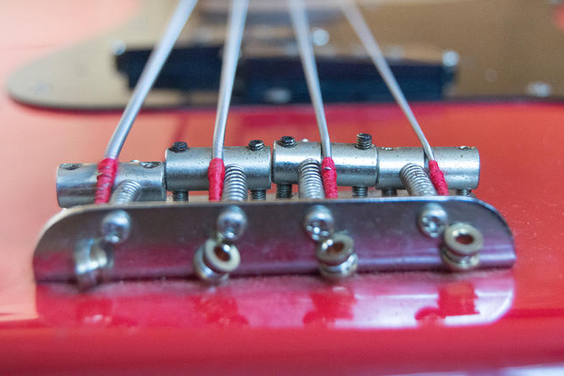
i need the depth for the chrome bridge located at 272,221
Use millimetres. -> 140 mm, roughly.
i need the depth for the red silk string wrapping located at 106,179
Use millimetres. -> 149 mm, roughly.
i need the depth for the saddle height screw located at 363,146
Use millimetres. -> 157 mm, roughly.
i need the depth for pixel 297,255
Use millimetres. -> 143 mm, roughly.
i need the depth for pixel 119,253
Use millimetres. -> 142 mm, roughly.
